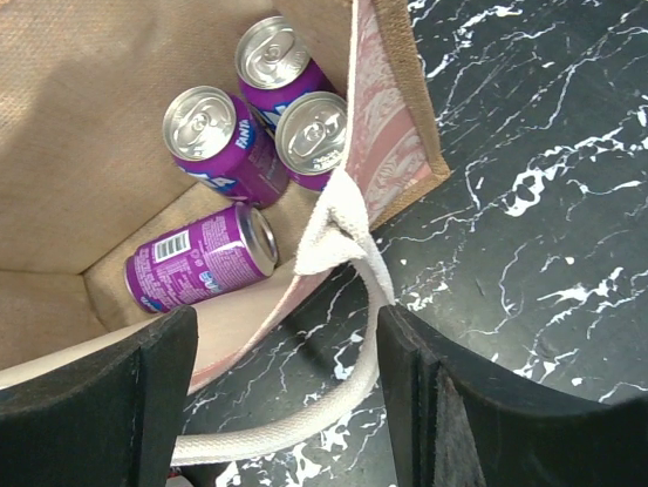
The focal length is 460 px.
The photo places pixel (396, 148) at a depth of 28.0 centimeters.
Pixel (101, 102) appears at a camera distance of 30.5 centimeters.
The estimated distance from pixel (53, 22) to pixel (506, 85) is 33.3 centimeters.
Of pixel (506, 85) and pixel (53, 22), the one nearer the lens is pixel (53, 22).
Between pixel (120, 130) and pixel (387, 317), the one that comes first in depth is pixel (387, 317).
